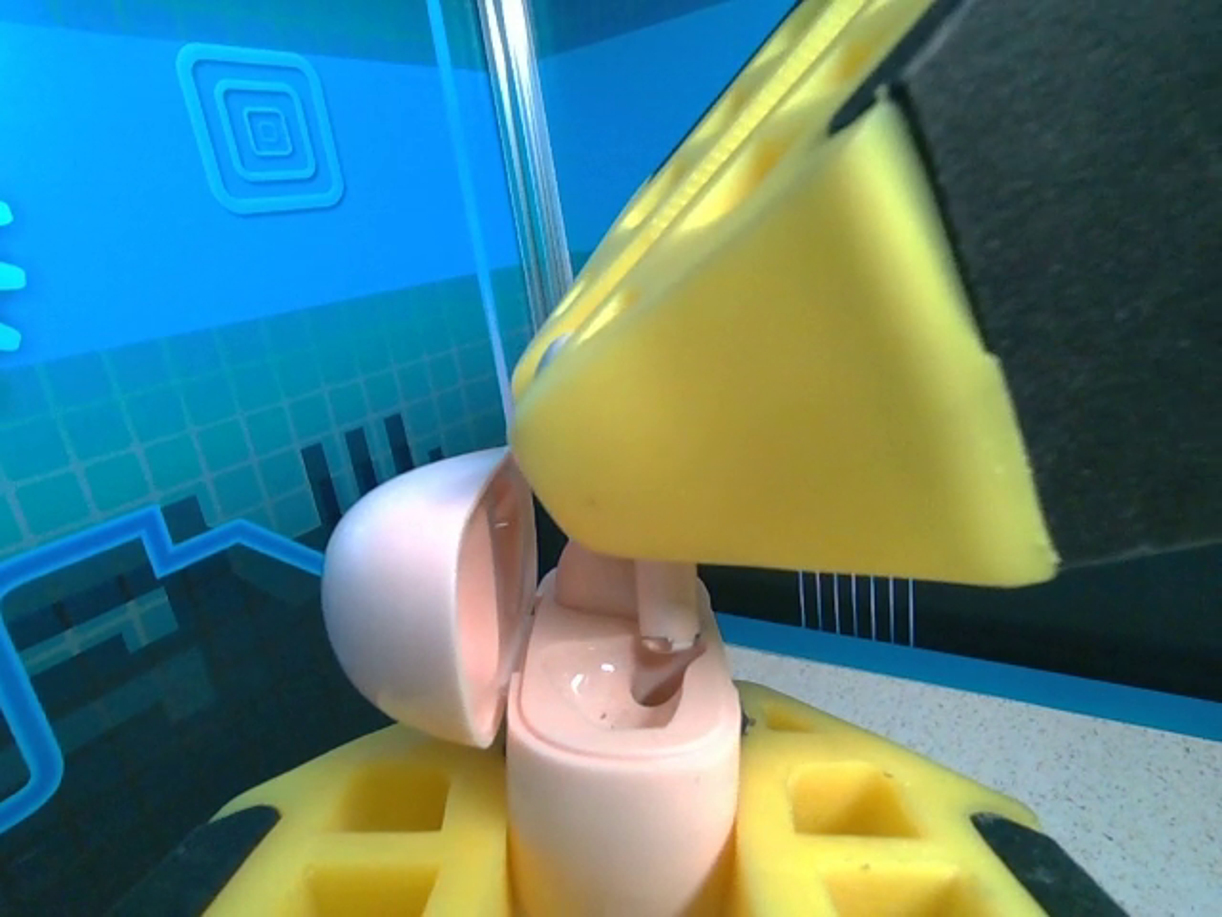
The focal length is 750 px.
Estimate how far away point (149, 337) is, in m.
0.50
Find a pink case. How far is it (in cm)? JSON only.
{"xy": [621, 765], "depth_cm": 5.8}
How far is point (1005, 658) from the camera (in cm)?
68.8
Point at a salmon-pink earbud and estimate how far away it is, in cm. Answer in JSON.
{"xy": [665, 600], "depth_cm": 7.1}
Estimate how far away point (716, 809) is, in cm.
6.0
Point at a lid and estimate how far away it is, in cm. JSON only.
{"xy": [424, 597], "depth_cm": 6.0}
